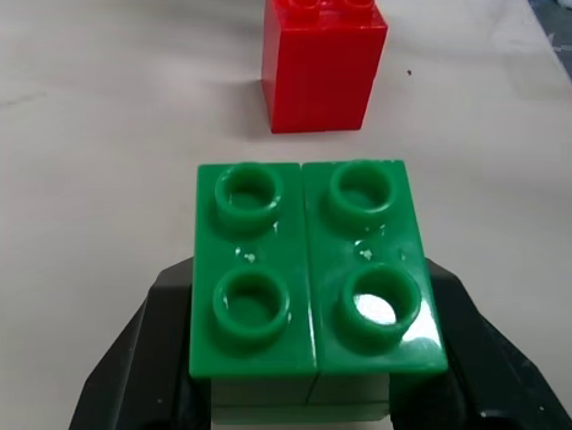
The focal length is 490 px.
Prompt: What's the range from the camera to the green block at (317, 286)? (in millimeters)
Response: 69 mm

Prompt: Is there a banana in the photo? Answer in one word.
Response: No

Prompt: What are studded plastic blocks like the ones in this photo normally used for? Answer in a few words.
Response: Building toy structures

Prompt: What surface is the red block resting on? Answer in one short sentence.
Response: The red block is resting on a pale, whitish surface.

Prompt: Quick one: depth of pixel (246, 144)? (in millimeters)
Response: 150 mm

Prompt: Measure how far the green block at (317, 286) and pixel (184, 11) are from each other. (in millimeters)
Response: 158 mm

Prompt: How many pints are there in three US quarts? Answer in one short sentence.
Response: There are six pints in three US quarts.

Prompt: Under 400 mm from the camera, pixel (184, 11)? Yes or no?
Response: yes

